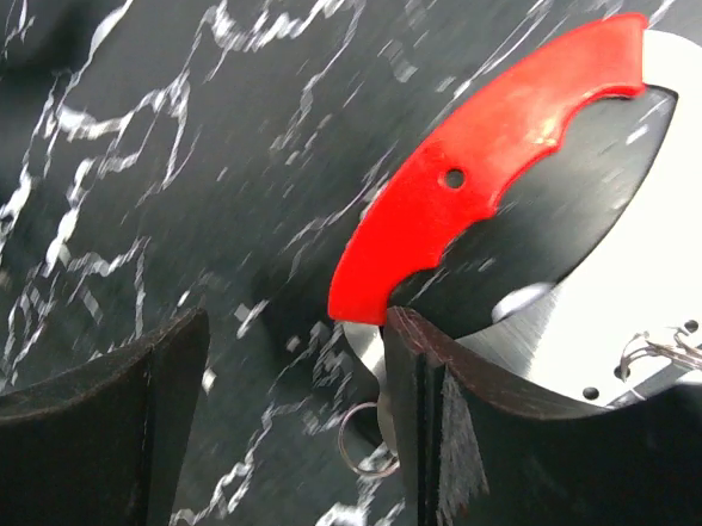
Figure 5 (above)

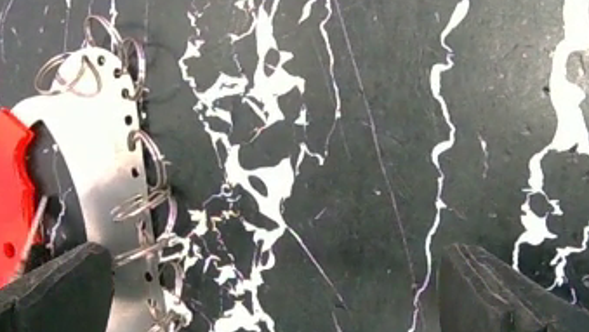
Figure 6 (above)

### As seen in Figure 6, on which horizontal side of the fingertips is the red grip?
left

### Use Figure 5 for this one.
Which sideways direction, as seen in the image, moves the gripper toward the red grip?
right

